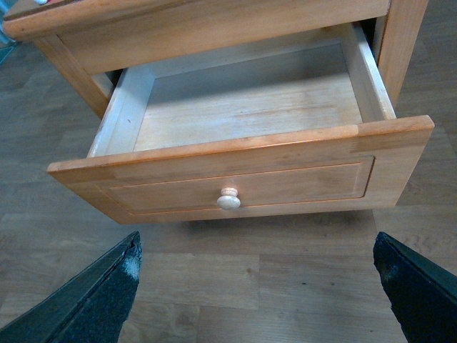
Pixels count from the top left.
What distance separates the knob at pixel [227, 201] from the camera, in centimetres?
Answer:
30.0 centimetres
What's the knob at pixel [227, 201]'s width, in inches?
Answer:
0.9 inches
